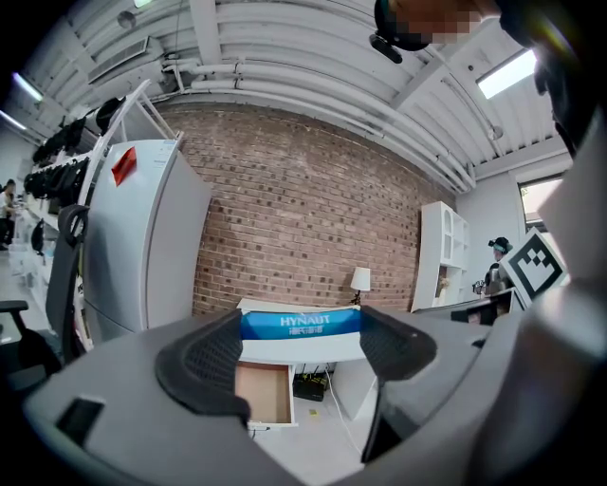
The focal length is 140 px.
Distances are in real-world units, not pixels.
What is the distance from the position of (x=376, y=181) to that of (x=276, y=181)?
1012mm

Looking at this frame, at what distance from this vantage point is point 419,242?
57.42 inches

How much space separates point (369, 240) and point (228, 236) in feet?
3.997

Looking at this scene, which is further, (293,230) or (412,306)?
(412,306)

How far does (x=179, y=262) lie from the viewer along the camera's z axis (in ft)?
2.194

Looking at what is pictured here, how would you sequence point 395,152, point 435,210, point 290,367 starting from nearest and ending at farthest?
point 290,367 → point 435,210 → point 395,152

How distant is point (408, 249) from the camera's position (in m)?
1.404

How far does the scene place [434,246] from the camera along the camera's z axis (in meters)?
1.196

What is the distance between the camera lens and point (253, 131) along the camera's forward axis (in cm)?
106.9

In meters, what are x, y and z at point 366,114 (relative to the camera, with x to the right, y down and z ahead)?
(0.606, -1.218, 1.037)

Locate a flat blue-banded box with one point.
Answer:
[299, 323]

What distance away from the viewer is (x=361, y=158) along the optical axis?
131.4 cm

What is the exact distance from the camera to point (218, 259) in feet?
3.205

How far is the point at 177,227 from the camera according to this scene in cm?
60.4

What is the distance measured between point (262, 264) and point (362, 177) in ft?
4.076

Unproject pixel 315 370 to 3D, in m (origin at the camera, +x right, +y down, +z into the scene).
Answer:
(0.106, 1.134, 1.001)

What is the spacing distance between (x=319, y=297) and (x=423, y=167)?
2.201 meters

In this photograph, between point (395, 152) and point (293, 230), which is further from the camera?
point (395, 152)
